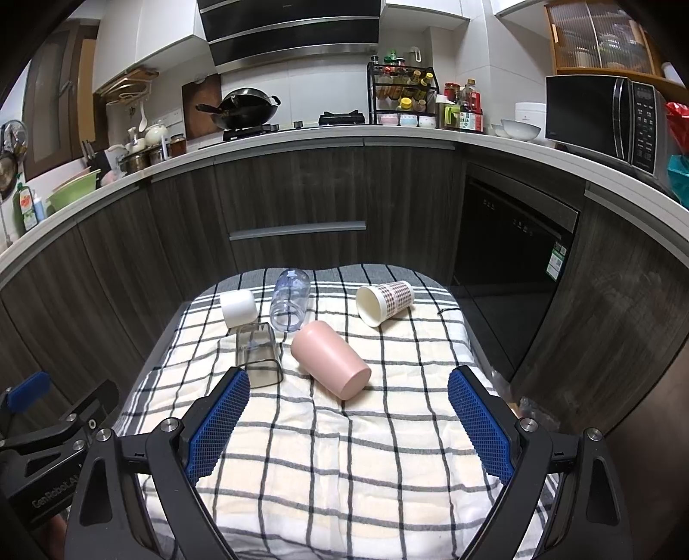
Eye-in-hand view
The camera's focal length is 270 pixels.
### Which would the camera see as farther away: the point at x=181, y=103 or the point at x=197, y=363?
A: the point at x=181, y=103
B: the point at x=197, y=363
A

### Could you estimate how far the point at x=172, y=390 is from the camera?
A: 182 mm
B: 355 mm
B

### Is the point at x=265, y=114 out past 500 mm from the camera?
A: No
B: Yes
B

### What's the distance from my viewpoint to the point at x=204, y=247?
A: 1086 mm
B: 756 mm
A

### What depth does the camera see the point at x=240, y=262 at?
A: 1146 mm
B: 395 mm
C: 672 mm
A

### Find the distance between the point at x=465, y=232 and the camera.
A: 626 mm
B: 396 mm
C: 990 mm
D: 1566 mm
C

